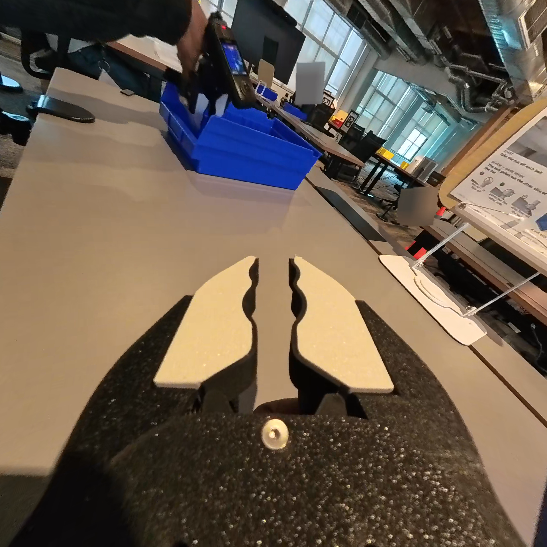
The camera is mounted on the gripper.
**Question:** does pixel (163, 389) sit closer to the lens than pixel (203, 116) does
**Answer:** yep

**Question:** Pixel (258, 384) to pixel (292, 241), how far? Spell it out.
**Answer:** twenty-five centimetres

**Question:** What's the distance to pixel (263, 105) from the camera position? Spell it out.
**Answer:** three hundred nine centimetres

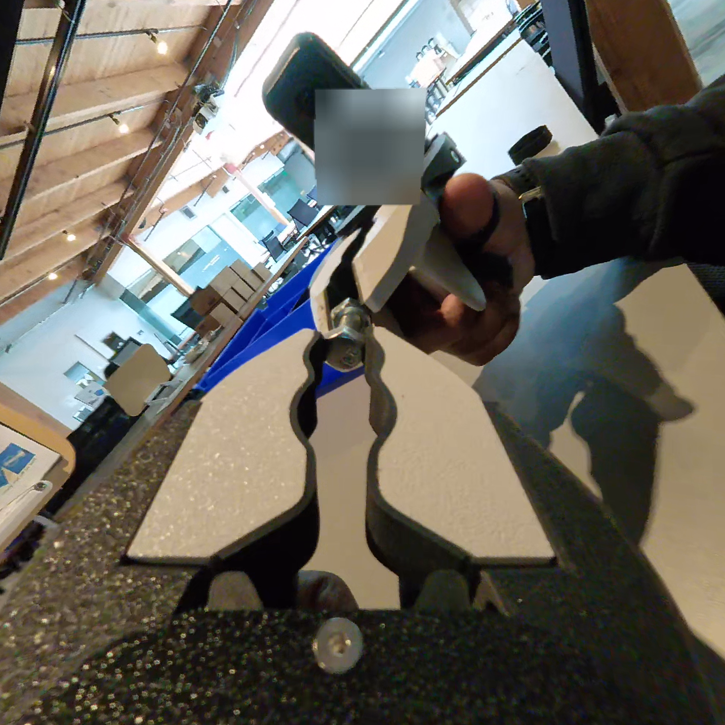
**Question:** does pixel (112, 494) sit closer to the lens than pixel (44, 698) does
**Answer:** nope

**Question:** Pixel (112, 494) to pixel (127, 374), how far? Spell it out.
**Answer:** two hundred sixteen centimetres

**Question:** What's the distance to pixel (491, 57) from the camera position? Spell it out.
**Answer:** three hundred fifty-one centimetres

